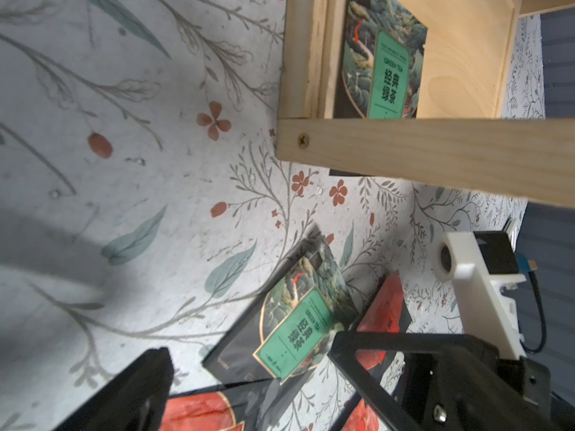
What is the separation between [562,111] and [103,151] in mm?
858

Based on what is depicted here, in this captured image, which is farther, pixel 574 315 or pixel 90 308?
pixel 574 315

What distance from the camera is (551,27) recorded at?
17.95 inches

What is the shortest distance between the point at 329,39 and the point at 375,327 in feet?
0.675

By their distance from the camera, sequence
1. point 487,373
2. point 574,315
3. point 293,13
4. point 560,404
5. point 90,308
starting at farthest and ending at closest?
point 574,315 → point 560,404 → point 293,13 → point 90,308 → point 487,373

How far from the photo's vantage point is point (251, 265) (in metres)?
0.149

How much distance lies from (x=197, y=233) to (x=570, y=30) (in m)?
0.685

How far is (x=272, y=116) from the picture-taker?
0.456ft

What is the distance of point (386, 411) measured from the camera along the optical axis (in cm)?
16.7

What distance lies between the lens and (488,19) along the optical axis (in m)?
0.235

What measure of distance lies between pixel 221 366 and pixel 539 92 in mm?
712

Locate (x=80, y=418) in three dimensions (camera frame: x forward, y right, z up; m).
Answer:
(0.069, -0.047, -0.043)

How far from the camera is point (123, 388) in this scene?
0.078 metres

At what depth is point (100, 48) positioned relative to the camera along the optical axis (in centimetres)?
9.1

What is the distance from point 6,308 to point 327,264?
0.148 m

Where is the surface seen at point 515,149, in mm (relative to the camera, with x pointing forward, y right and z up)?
(71, 60, 16)

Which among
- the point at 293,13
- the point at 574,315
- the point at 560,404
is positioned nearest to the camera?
the point at 293,13

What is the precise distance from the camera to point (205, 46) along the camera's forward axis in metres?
0.112

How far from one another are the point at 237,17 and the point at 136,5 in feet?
0.127

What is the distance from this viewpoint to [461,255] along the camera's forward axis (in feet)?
0.658

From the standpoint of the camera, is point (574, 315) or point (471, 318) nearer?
point (471, 318)

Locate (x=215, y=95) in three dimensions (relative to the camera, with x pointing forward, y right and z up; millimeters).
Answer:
(118, -30, 47)

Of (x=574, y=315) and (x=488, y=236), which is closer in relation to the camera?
(x=488, y=236)
